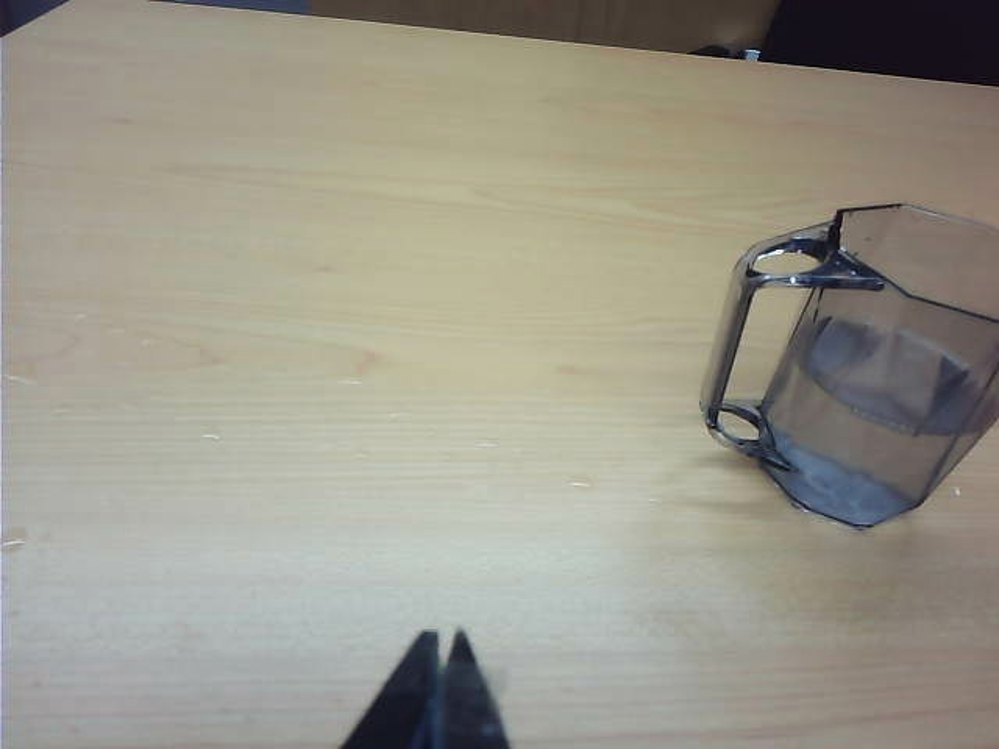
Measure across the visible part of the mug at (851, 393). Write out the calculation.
Real size ≈ 12.4 cm
Endpoints: (821, 513), (901, 203)
Size in the image = √((901 − 821)² + (513 − 203)²) = 320 px
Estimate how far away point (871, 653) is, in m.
0.239
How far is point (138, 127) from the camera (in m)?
0.518
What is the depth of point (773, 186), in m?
0.566
